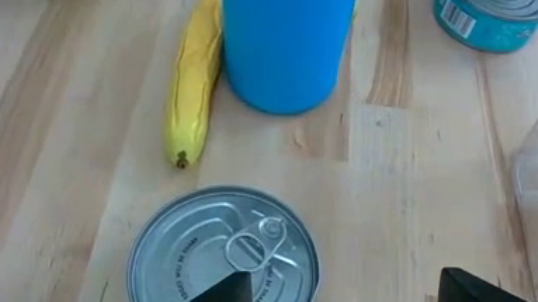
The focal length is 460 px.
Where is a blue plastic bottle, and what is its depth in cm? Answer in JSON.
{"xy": [288, 3], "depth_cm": 21.6}
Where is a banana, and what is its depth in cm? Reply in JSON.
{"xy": [197, 66], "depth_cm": 25.9}
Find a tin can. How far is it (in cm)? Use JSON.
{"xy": [225, 229], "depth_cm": 21.8}
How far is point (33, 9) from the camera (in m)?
0.304
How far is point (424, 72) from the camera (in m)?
0.324
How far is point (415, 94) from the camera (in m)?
0.313
